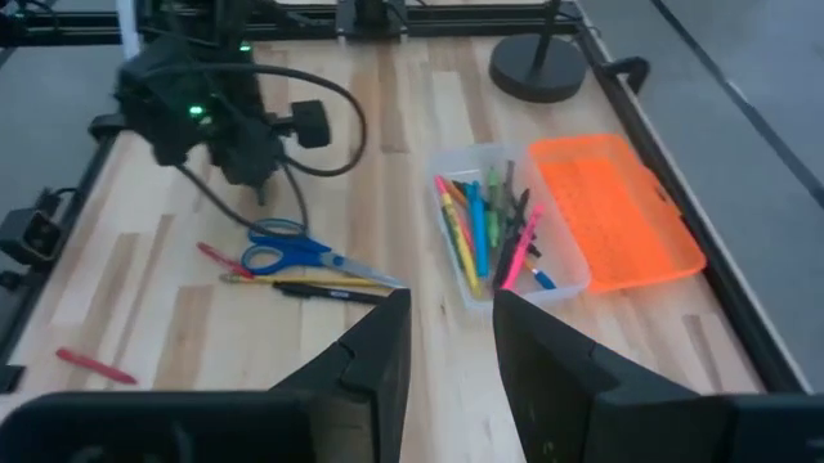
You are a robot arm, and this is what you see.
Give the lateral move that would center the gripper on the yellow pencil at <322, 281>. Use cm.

Left: 10.9 centimetres.

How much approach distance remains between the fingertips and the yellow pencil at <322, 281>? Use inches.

~12.1 inches.

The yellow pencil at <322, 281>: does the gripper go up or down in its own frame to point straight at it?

Down.

